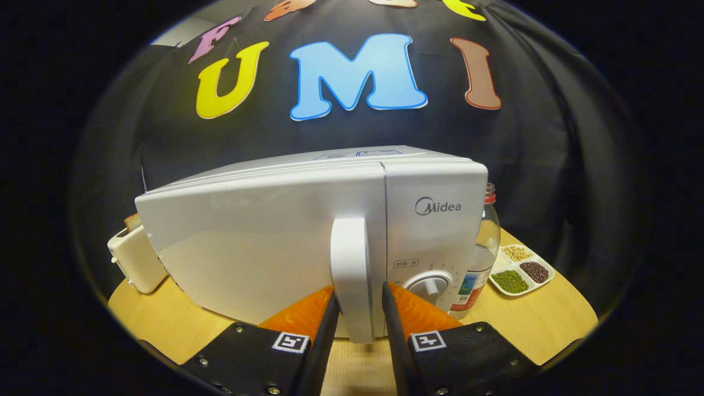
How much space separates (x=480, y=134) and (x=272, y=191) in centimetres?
54.7

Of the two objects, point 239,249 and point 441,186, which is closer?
point 441,186

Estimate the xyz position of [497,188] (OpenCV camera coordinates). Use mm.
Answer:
(425, -38, 466)

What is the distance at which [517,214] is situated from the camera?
1.524 ft

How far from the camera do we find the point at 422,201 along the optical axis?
10.8cm

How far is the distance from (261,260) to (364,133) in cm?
42.4

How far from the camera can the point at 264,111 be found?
470 millimetres

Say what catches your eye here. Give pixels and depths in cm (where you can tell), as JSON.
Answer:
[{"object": "toaster", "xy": [134, 256]}, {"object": "wooden table", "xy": [531, 326]}, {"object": "bottle", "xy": [480, 253], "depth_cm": 15.7}, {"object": "microwave", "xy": [308, 235], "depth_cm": 11.9}, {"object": "dial", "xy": [430, 284], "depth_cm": 12.4}]

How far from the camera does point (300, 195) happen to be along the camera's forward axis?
110mm

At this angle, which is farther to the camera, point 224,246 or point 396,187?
point 224,246

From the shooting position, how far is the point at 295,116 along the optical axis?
470mm

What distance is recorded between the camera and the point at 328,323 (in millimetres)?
87

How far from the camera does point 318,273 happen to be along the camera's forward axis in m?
0.129

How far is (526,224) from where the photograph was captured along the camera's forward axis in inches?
17.82

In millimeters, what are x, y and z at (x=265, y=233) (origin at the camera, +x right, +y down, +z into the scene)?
(-58, 27, 121)

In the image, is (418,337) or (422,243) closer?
(418,337)

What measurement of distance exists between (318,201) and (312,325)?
0.079m
